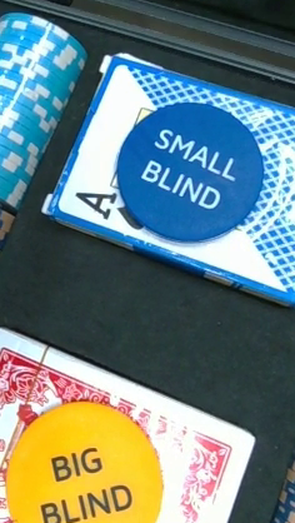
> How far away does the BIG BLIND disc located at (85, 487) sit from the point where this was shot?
~17.1 centimetres
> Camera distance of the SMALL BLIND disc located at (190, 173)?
~18.2 centimetres
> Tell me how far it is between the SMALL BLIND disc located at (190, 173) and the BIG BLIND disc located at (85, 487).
~10.4 centimetres
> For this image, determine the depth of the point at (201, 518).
~17.2 centimetres
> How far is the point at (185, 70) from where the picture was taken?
~20.2 centimetres
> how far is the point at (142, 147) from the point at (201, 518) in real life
~11.8 centimetres
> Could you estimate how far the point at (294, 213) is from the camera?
~18.3 centimetres
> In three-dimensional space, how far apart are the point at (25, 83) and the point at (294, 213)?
~10.4 centimetres
